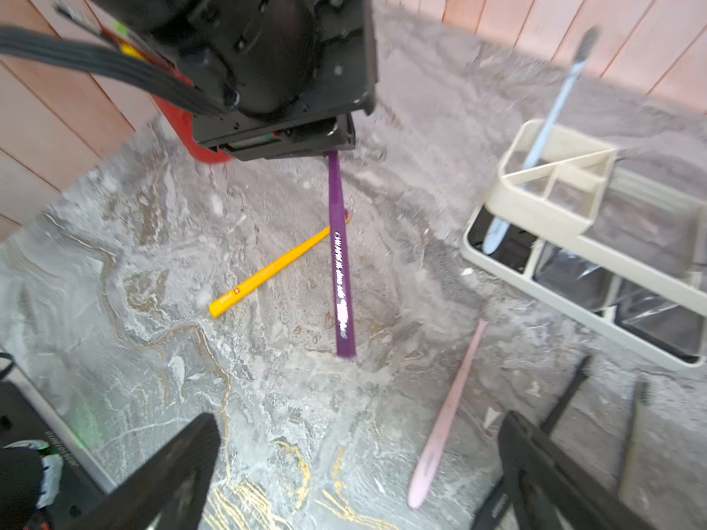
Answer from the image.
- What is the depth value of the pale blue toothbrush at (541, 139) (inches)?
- Around 9.5 in
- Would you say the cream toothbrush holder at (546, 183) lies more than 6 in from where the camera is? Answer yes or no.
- Yes
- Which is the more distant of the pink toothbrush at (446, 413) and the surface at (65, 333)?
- The surface at (65, 333)
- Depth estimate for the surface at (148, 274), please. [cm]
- Around 34.1 cm
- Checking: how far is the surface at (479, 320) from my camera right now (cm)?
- Around 29.5 cm
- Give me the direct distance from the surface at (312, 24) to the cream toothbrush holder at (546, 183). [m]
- Around 0.209 m
